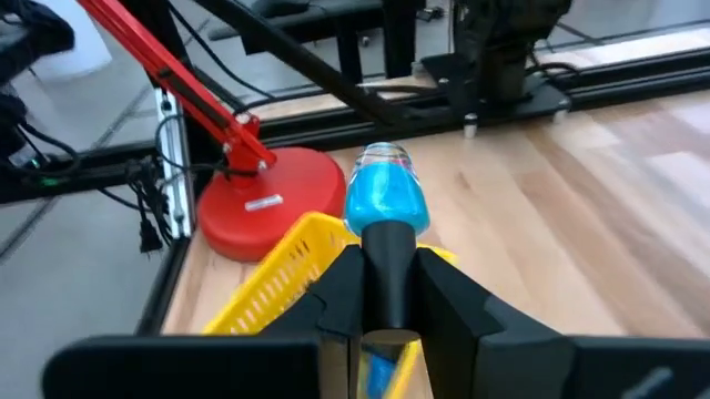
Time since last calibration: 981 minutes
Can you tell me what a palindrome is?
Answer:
A palindrome is a word or phrase that reads the same forwards and backwards.
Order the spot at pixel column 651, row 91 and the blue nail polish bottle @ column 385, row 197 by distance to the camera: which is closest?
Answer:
blue nail polish bottle @ column 385, row 197
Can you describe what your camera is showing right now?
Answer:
A black gripper is in front of a blue and clear container, with a yellow basket, a red lamp-like stand and black metal rails around a wooden surface.
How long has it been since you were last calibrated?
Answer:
981 minutes
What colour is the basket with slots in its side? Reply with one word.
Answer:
Yellow
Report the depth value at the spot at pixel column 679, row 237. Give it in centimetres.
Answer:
27.6
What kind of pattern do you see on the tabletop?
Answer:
Wood grain in planks
